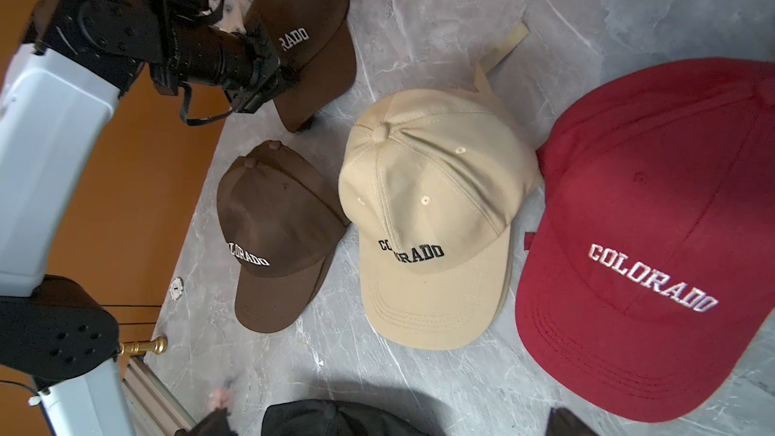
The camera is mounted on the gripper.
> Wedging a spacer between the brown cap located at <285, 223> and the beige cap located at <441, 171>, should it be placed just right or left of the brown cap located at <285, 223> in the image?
right
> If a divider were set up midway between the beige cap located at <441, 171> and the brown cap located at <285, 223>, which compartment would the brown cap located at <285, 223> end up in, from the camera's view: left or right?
left
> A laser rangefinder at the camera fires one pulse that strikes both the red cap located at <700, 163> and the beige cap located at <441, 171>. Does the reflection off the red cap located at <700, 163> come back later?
no
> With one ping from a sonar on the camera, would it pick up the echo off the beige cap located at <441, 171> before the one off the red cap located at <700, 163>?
no
